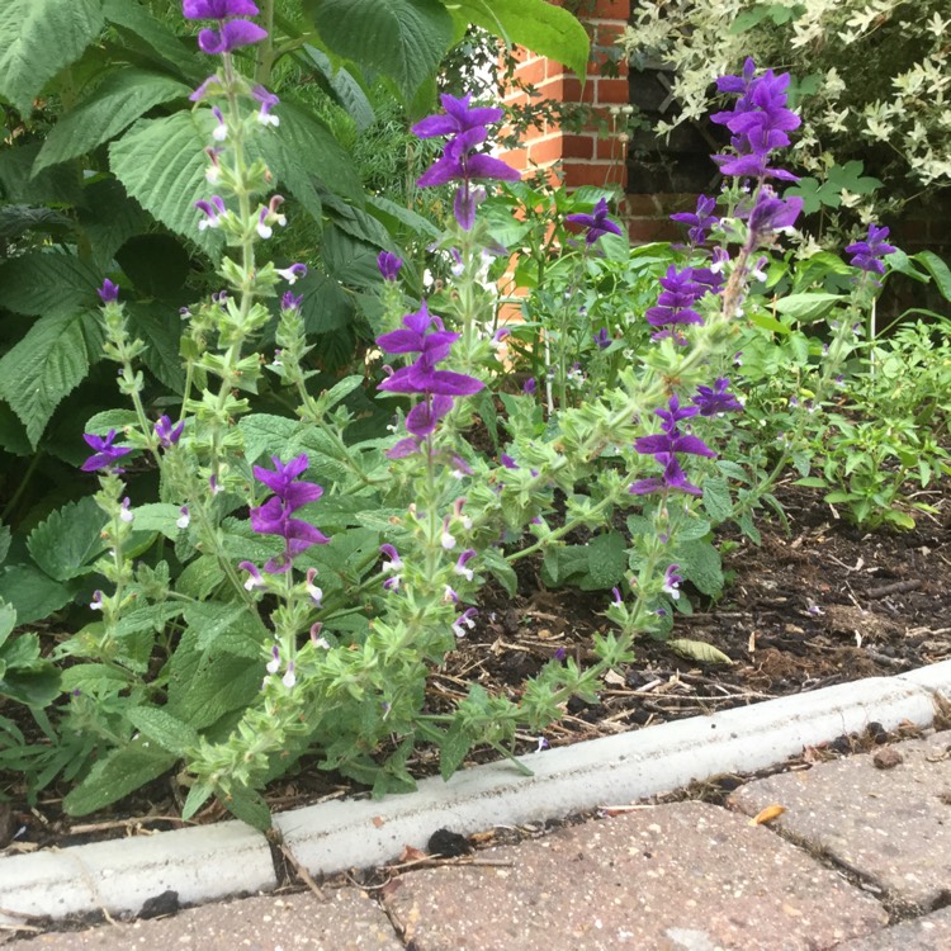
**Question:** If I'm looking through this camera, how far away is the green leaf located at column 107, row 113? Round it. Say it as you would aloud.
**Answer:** eighty-seven centimetres

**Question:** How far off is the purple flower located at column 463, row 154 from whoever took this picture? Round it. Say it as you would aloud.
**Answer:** seventy-three centimetres

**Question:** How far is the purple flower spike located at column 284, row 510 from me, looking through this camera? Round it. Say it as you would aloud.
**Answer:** seventy centimetres

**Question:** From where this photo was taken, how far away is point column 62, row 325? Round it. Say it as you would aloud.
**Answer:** ninety-two centimetres

